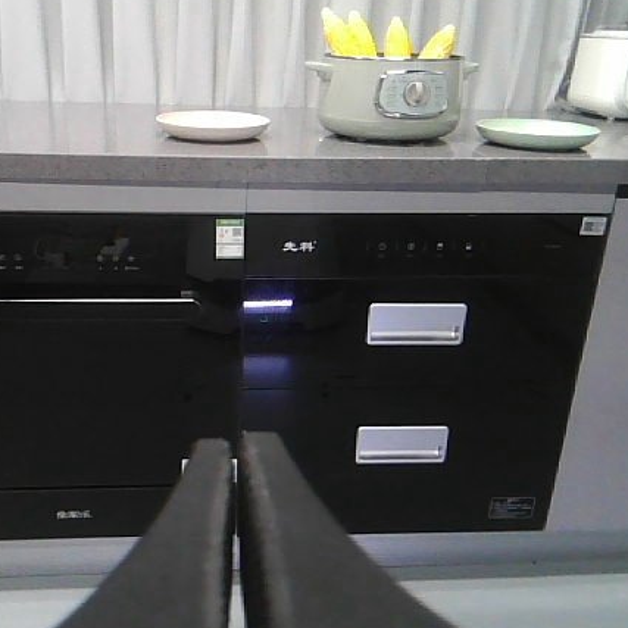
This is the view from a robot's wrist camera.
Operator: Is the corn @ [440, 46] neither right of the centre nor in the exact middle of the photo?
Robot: no
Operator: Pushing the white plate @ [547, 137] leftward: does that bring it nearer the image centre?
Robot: yes
